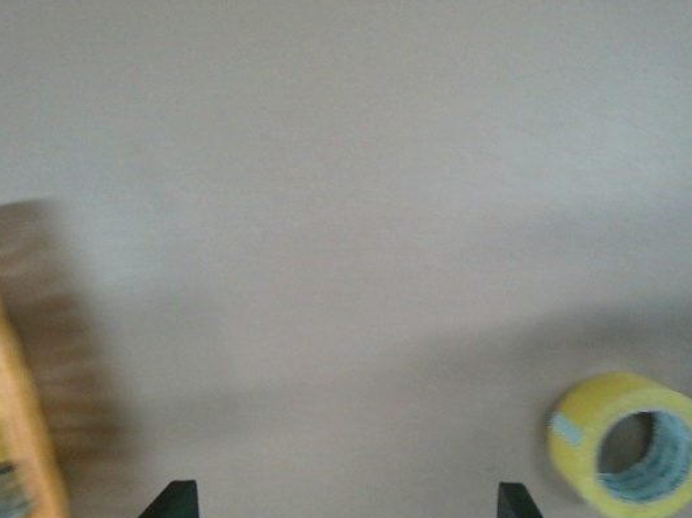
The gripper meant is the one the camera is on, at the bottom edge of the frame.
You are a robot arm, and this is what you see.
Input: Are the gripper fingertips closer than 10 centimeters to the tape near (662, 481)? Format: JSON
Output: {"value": false}
